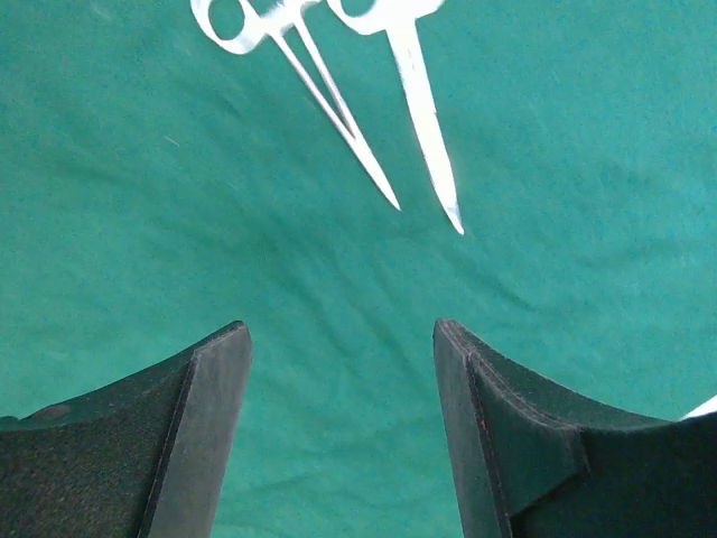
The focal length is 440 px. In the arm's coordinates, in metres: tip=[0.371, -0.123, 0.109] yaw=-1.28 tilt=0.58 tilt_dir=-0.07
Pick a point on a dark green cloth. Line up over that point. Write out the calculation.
Dark green cloth: at (183, 195)
Going straight down, the gripper lands at: (309, 255)
Gap right in the picture ≈ -0.059 m
Gap up in the picture ≈ 0.034 m
Picture right, in the arm's axes = (cos(yaw), sin(yaw)) = (cos(-1.28), sin(-1.28)) = (0.287, -0.958)
Picture up, in the arm's axes = (-sin(yaw), cos(yaw)) = (0.958, 0.287)
Move = gap right × picture right + gap up × picture up = -0.059 × (0.287, -0.958) + 0.034 × (0.958, 0.287) = (0.016, 0.066) m
Goal = tip + move = (0.371, -0.123) + (0.016, 0.066) = (0.387, -0.057) m
Distance to move = √(0.016² + 0.066²) = 0.068 m
Lined up to begin with (within 0.02 m)? 0.068 ≥ 0.02, so no
